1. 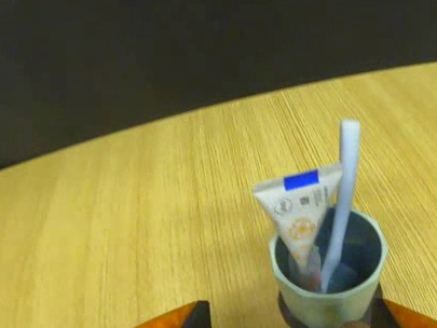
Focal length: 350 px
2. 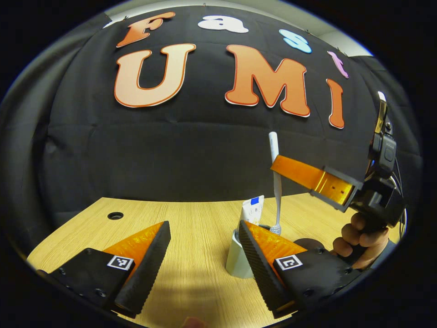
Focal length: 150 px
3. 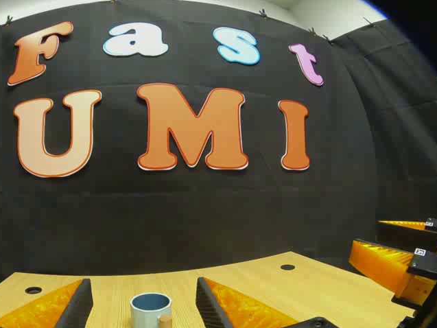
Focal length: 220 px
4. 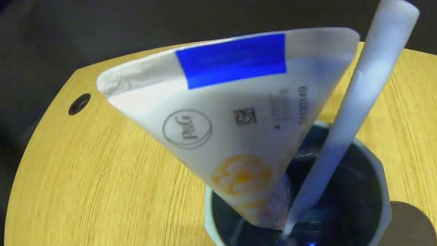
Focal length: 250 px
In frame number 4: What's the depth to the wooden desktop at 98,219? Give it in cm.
Estimated at 28.7 centimeters.

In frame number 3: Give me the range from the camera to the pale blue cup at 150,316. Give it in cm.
That's 30.0 centimeters.

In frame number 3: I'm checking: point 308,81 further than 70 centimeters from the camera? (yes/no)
Yes.

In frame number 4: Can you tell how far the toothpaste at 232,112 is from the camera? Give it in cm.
Close to 5.3 centimeters.

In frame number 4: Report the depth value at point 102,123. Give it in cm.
41.0 centimeters, roughly.

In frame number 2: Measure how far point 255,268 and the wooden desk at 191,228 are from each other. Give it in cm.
About 33.8 centimeters.

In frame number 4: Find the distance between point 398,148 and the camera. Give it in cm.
24.0 centimeters, roughly.

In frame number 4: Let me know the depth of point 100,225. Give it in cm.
Around 28.1 centimeters.

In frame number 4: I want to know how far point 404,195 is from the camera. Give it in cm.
I'd say 20.1 centimeters.

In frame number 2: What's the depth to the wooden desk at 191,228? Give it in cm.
Around 37.8 centimeters.

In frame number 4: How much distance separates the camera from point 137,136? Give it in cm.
The camera is 35.9 centimeters from point 137,136.

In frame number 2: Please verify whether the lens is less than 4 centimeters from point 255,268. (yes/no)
No.

